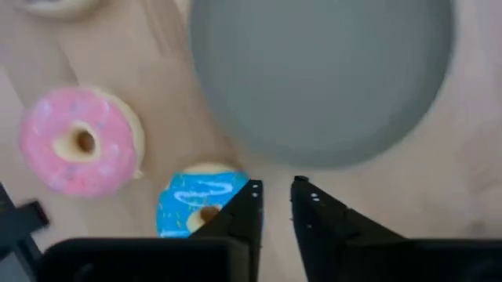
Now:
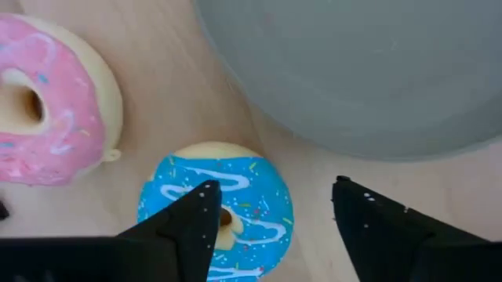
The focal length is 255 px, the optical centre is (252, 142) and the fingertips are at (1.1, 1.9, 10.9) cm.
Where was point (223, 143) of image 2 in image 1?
[215, 163]
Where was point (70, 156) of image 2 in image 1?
[113, 175]
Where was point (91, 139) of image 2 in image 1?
[127, 164]
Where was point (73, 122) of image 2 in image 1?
[117, 153]
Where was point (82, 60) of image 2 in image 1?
[123, 113]
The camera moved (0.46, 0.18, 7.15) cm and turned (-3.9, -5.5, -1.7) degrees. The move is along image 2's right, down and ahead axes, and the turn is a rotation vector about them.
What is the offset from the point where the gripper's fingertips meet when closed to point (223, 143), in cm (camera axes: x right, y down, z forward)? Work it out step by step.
In image 1: (215, 163)
Lens distortion: small, but the point shifts too little to triangulate reliably
Depth ≈ 13.3 cm
Right of the camera = (x - centre x) · depth / focal length = (223 - 252) · 13.3 / 255 = -1.5 cm
Down from the camera = (y - centre y) · depth / focal length = (143 - 142) · 13.3 / 255 = 0.1 cm
From the fingertips = (right, down, depth) - fingertips = (-1.5, 0.1, 13.3) - (1.1, 1.9, 10.9) = (-2.6, -1.8, 2.4) cm
Is that point where the fingertips would close? no
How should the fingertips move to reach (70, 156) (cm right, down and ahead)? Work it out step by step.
In image 1: (113, 175)
Lens distortion: small
Without the rotation = (113, 175) rotated by (3.9, 5.5, 1.7) degrees = (143, 153)
Shift in x = 143 - 70 = 73 px
Pixels from centre = 143 - 252 = -109 px
Depth = (focal length · move right - pixels from centre · move ahead) / shift = (255 · 0.46 - (-109) · 7.15) / 73 = (117.3 - (-779.35)) / 73 = 896.65 / 73 = 12.3 cm
Right of the camera = (x - centre x) · depth / focal length = (70 - 252) · 12.3 / 255 = -8.8 cm
Down from the camera = (y - centre y) · depth / focal length = (156 - 142) · 12.3 / 255 = 0.7 cm
From the fingertips = (right, down, depth) - fingertips = (-8.8, 0.7, 12.3) - (1.1, 1.9, 10.9) = (-9.9, -1.2, 1.4) cm
Is that point where the fingertips would close? no
